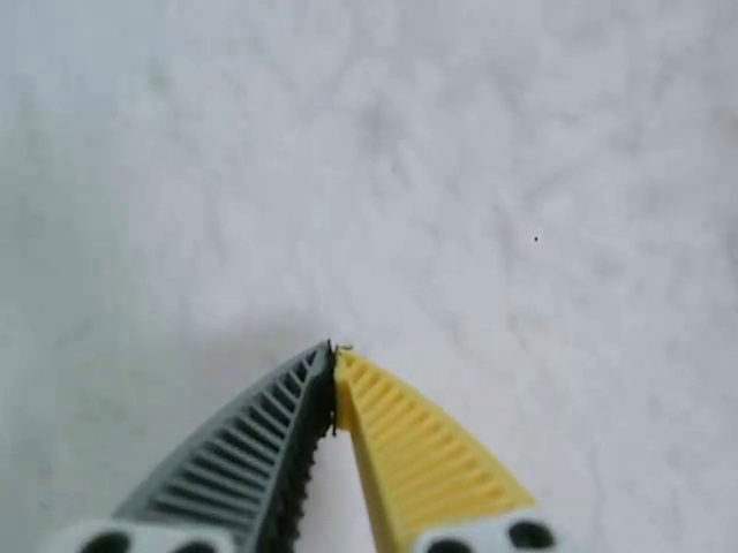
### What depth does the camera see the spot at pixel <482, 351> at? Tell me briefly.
Measured from the camera, the spot at pixel <482, 351> is 5.3 inches away.

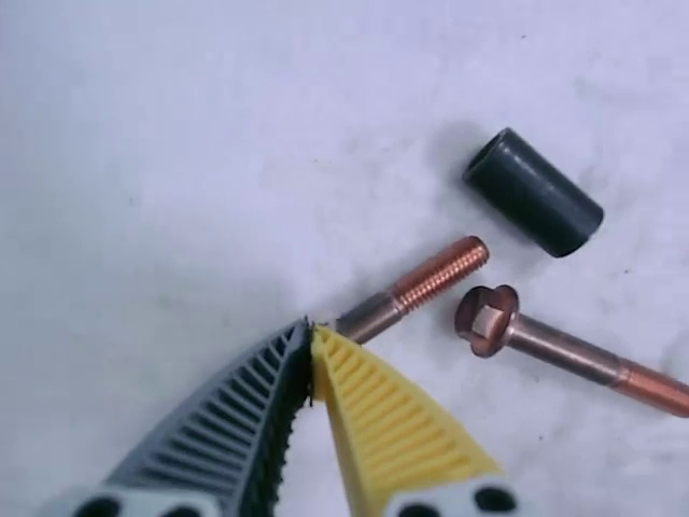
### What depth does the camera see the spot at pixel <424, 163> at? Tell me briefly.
Measured from the camera, the spot at pixel <424, 163> is 4.9 inches away.

